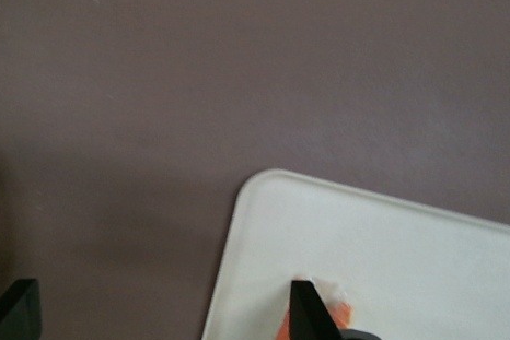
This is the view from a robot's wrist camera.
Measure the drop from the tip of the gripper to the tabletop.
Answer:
approx. 8.2 inches
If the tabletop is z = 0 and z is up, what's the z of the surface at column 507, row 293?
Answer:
approx. 0.0 inches
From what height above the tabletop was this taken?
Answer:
approx. 14.5 inches
